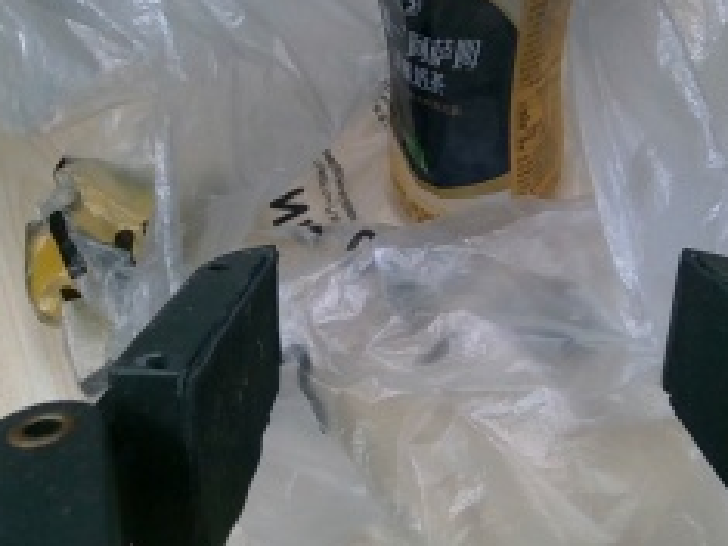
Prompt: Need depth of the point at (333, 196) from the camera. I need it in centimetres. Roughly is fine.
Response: 25 centimetres or so.

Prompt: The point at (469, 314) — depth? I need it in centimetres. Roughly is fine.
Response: Estimated at 21 centimetres.

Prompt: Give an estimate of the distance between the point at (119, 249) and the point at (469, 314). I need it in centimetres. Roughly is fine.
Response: Close to 11 centimetres.

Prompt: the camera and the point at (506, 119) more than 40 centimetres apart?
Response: no

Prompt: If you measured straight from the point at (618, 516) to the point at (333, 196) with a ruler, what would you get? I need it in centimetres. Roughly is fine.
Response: It's about 14 centimetres.

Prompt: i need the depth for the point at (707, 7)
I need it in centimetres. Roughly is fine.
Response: 19 centimetres or so.

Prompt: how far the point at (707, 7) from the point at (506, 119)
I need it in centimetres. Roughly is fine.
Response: 7 centimetres or so.

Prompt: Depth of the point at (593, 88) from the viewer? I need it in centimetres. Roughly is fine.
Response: Estimated at 18 centimetres.

